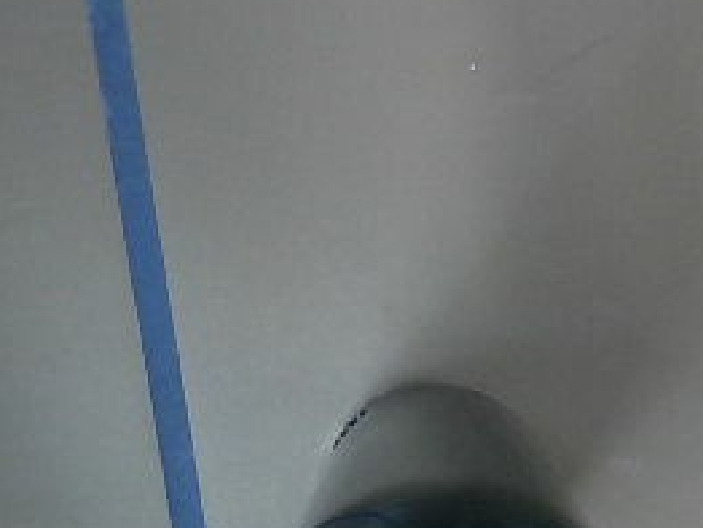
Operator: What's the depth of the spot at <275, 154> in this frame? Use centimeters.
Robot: 35.8 cm
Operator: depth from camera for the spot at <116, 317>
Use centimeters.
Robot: 36.3 cm
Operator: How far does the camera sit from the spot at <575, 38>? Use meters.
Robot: 0.352 m
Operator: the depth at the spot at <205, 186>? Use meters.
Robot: 0.360 m
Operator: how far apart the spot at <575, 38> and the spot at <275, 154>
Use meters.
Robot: 0.090 m
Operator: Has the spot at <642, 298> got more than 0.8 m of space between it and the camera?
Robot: no
